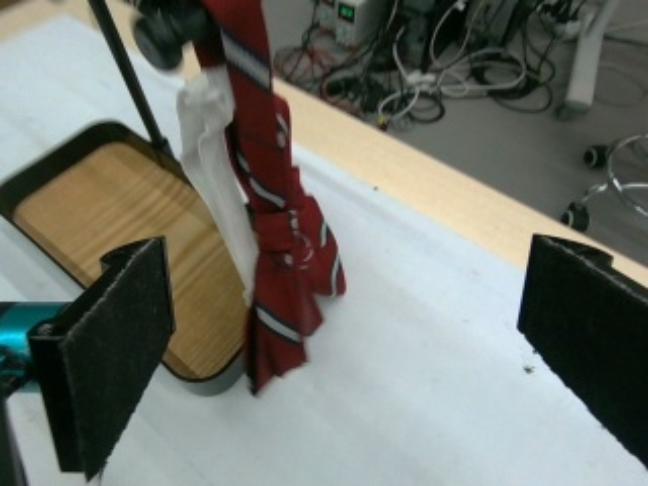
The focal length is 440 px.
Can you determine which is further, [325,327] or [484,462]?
[325,327]

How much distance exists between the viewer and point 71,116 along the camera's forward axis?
1.149ft

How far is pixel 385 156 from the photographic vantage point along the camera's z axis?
35.7 centimetres

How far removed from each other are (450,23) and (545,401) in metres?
1.453

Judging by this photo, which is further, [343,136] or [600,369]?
[343,136]

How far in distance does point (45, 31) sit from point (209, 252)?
1.101ft

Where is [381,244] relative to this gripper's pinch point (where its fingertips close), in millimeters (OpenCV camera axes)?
(35, -6, 176)

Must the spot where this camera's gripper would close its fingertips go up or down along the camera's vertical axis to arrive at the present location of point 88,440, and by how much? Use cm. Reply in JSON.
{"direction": "down", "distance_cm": 2.3}

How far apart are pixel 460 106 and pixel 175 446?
53.61 inches

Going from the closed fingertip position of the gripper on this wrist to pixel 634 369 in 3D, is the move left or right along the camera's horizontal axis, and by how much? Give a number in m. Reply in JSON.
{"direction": "right", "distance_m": 0.047}

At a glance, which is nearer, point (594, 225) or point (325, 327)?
point (325, 327)

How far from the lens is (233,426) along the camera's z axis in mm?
222

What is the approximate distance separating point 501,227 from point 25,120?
38.3 cm

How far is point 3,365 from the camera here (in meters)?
0.060

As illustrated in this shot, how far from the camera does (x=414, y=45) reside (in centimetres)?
141.4

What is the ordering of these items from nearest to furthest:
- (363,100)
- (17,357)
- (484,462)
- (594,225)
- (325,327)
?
(17,357) → (484,462) → (325,327) → (594,225) → (363,100)

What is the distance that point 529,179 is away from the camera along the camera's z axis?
1213 mm

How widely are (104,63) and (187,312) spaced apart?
11.00 inches

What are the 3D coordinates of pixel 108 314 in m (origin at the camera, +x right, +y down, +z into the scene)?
(-0.034, 0.011, 0.068)

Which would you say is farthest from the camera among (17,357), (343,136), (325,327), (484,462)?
(343,136)

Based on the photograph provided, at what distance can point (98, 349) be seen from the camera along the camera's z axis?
6.5 centimetres

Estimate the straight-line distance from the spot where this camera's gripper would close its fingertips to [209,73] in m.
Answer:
0.064

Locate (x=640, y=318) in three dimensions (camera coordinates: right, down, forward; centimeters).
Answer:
(4.9, 1.2, 7.1)

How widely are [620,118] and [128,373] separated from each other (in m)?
1.621

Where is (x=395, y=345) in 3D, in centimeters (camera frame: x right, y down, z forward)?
(4.0, 5.7, 25.0)

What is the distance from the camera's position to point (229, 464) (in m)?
0.212

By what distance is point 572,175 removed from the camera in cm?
122.1
